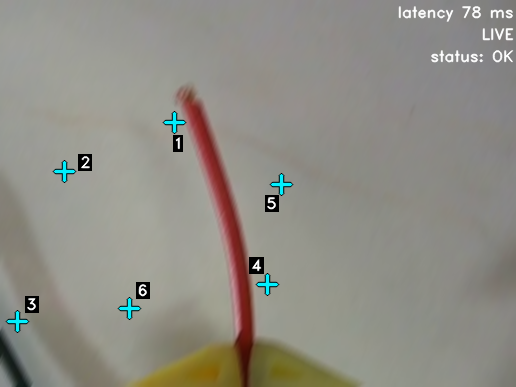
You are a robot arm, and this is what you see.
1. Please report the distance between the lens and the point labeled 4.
4.4 inches.
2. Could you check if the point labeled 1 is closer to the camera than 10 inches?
Yes.
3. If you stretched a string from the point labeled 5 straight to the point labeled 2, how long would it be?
1.9 inches.
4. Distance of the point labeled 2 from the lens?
4.5 inches.
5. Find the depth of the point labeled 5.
4.4 inches.
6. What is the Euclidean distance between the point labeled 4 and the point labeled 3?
2.2 inches.
